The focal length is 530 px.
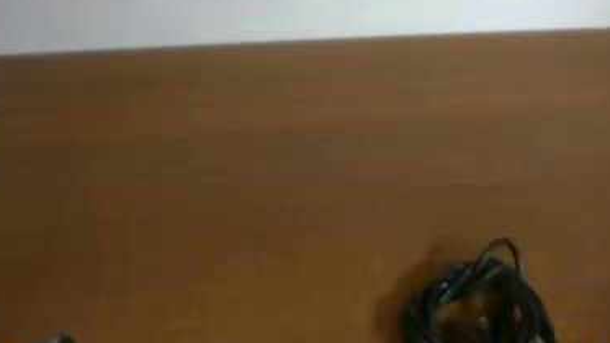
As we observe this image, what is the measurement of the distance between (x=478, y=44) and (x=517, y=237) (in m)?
0.30

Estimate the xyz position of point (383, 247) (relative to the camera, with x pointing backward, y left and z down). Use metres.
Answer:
(-0.445, -0.067, 0.064)

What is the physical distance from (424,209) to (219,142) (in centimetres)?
20.6

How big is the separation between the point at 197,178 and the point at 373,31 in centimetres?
30.2

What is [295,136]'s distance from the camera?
53.5 cm

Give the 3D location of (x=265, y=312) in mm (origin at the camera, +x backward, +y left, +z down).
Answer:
(-404, 29, 107)

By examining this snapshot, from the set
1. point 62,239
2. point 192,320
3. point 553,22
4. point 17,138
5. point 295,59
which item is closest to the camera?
point 192,320

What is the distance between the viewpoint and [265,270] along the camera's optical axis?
42.9 centimetres

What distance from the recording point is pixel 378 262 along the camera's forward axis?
43.6 centimetres

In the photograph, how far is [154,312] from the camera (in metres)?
0.40

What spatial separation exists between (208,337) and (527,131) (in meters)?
0.38

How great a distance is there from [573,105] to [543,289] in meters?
0.26

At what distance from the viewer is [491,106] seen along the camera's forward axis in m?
0.57

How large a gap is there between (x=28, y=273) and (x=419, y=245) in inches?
12.27

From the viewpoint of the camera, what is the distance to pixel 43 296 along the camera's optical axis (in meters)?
0.41

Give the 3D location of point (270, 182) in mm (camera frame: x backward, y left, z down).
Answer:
(-493, 30, 10)

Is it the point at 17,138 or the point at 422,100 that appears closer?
the point at 17,138

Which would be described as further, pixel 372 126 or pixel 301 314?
pixel 372 126

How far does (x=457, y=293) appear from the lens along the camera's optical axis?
1.297 feet

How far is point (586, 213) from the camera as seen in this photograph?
1.556 ft

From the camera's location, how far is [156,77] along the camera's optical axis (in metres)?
0.59

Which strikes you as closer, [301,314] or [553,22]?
[301,314]

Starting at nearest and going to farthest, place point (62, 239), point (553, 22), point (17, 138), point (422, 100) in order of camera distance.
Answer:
point (62, 239)
point (17, 138)
point (422, 100)
point (553, 22)
